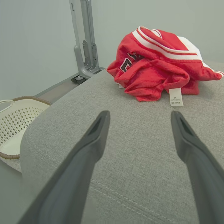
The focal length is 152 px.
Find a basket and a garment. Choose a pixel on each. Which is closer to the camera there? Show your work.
Basket: at (9, 124), depth ≈ 57.5 cm
Garment: at (159, 65), depth ≈ 27.9 cm
Depths: 27.9 < 57.5
Closer: garment
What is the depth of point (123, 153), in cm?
20.5
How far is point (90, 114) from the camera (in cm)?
25.5
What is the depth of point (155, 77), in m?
0.276
